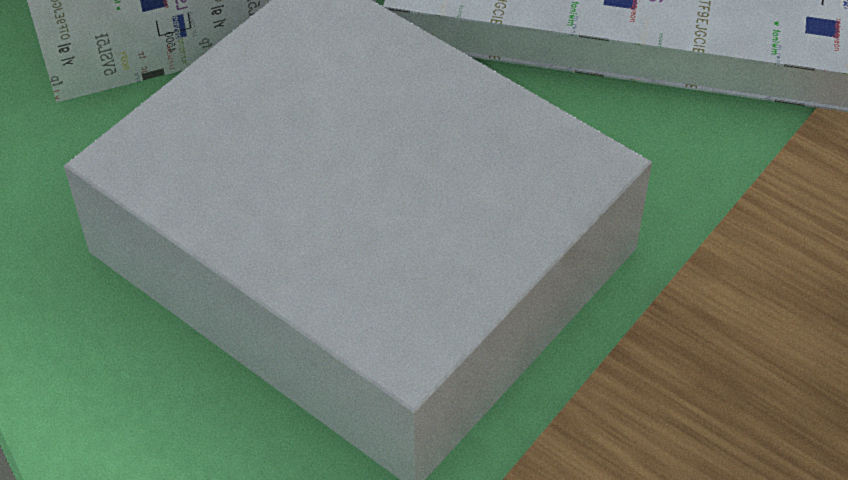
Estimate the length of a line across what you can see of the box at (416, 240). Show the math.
True span ~ 15.6 cm
Edge pixels: (183, 70), (551, 339)
Span in pixels = sqrt((551 - 183)**2 + (339 - 70)**2) = 456 px
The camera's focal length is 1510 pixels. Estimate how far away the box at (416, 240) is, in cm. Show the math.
Depth = focal length * true span / span in pixels = 1510 * 15.6 / 456 = 51.7 cm
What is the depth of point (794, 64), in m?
0.557
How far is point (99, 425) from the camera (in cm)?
49.0
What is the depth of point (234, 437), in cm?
48.7
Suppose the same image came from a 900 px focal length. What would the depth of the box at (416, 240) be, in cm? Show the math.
Depth = focal length * true span / span in pixels = 900 * 15.6 / 456 = 30.8 cm
